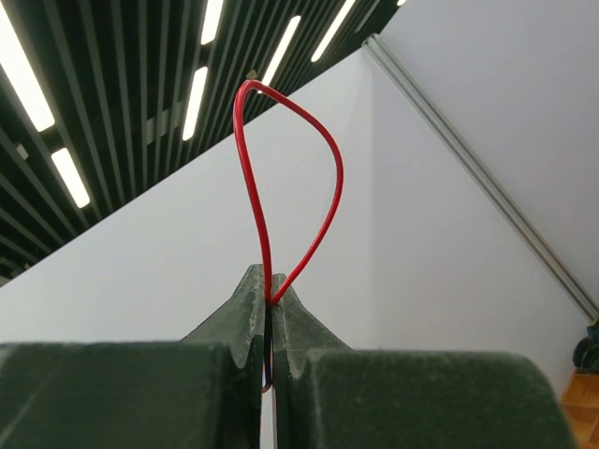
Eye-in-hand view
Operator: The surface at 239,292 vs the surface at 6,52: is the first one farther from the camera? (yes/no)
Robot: No
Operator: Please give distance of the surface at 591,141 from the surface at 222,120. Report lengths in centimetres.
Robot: I'd say 348.1 centimeters.
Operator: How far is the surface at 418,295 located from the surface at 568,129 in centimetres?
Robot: About 43.9 centimeters apart.
